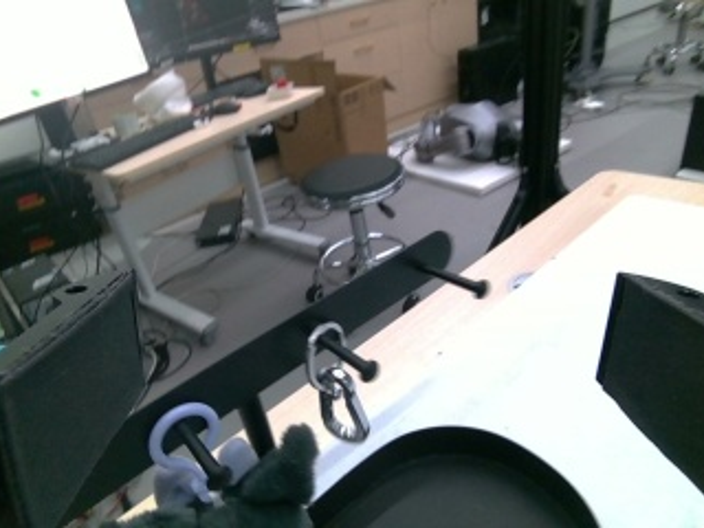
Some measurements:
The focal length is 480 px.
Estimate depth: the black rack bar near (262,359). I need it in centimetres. 19.6 cm
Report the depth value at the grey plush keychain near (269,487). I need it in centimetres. 20.1 cm
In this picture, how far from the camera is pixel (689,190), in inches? 26.9 in
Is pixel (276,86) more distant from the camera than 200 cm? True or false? False
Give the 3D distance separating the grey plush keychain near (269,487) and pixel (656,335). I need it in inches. 6.6 in
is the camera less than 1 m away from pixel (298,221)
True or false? False
